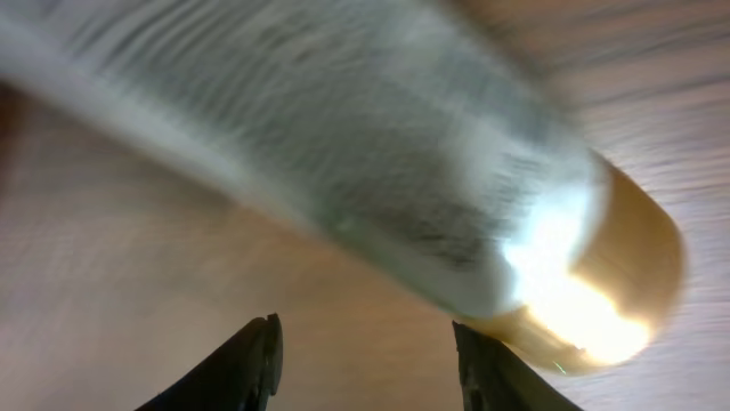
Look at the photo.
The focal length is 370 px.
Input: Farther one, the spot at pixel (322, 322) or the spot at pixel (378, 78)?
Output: the spot at pixel (322, 322)
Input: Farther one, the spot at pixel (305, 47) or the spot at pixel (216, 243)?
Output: the spot at pixel (216, 243)
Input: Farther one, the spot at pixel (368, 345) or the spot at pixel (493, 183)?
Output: the spot at pixel (368, 345)
